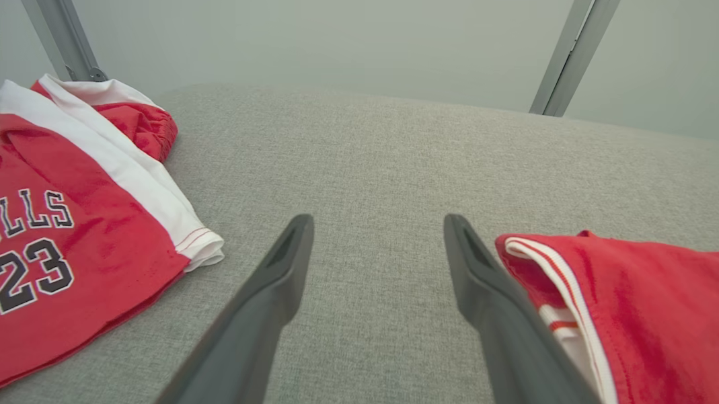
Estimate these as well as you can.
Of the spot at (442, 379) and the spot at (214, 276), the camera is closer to the spot at (442, 379).
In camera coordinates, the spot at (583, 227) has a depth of 0.235 m.
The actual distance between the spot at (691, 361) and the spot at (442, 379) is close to 0.102 m.
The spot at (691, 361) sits 0.123 m from the camera.
